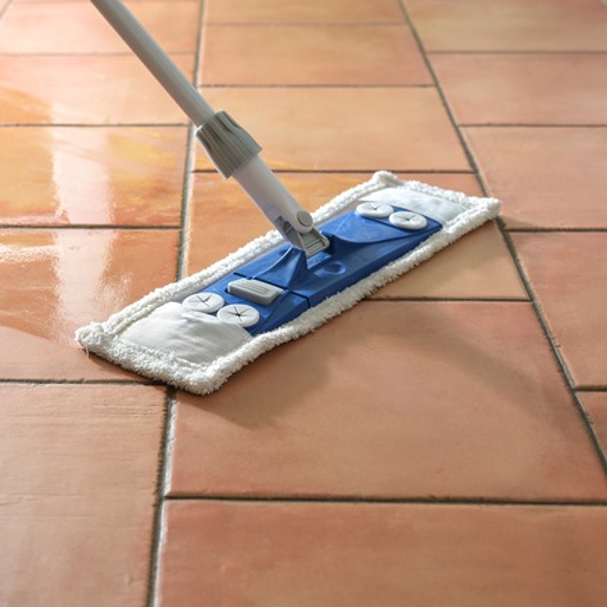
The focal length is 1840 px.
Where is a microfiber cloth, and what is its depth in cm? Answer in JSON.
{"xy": [233, 347], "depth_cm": 151.5}
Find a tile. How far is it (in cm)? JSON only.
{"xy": [394, 413], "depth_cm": 144.6}
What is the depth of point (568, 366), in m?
1.50
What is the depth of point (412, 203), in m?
1.74
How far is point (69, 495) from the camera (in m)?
1.37
